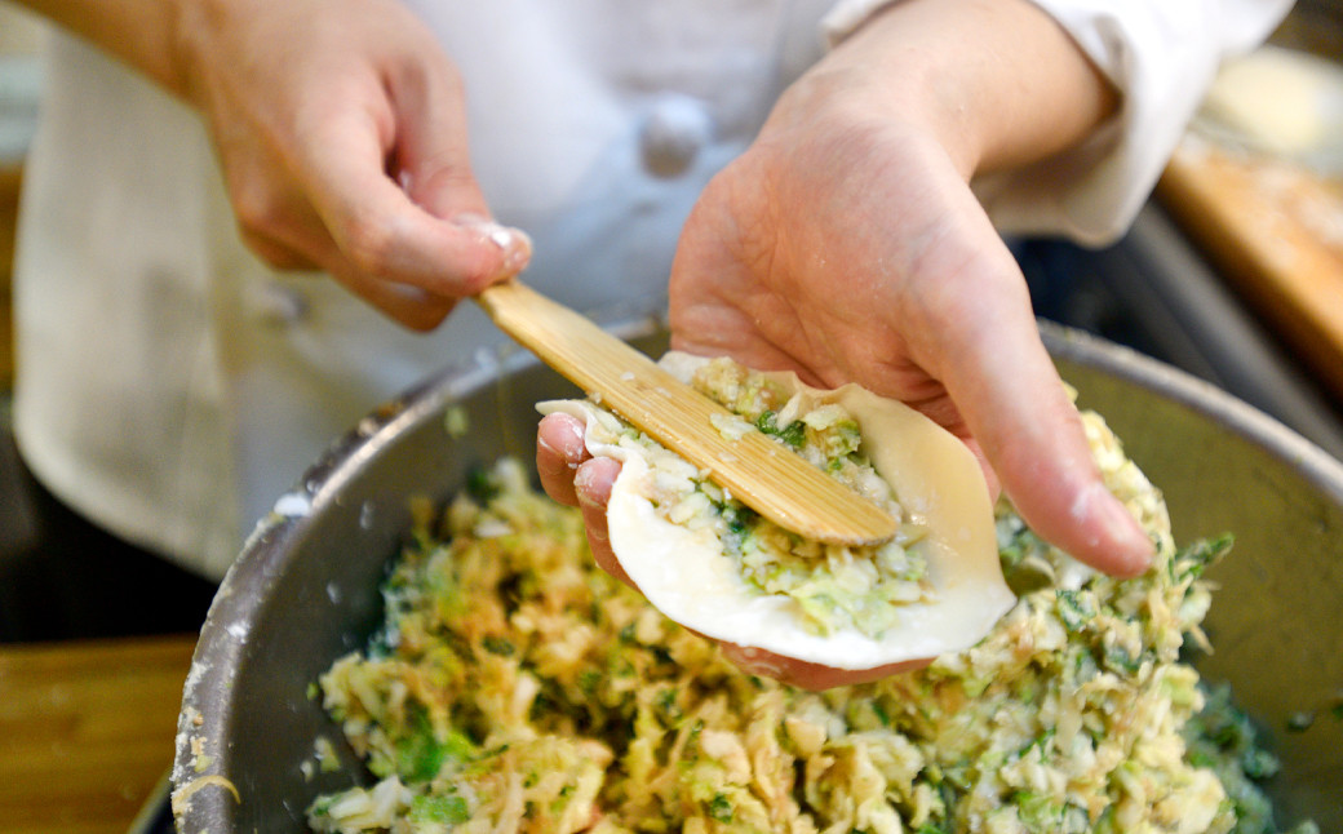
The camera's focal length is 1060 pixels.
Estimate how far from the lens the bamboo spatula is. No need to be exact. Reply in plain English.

About 10 in.

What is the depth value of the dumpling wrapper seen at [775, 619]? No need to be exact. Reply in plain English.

Its depth is about 8 in.

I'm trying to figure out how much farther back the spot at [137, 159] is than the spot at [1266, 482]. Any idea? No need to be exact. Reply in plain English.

I'd say 3 in.

